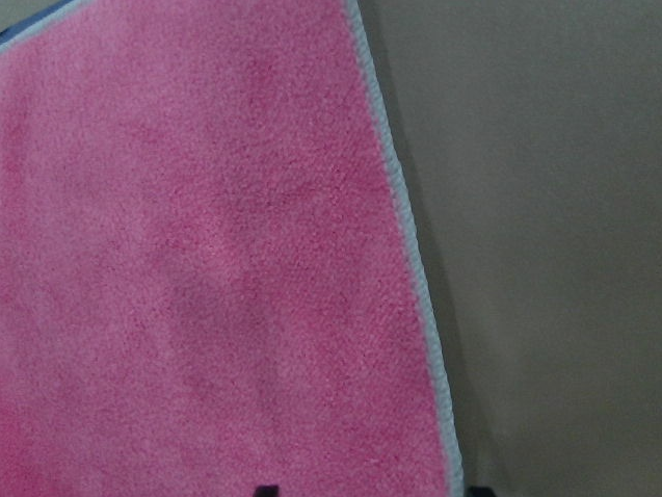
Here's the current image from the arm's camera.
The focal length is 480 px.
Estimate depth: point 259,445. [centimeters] Somewhere near 18.4 cm.
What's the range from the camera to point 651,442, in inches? 5.6 in, roughly.
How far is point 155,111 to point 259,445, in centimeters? Around 13.9 cm.
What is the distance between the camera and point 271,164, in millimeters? 179 mm or so.
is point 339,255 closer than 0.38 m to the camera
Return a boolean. true
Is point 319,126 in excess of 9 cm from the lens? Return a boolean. true
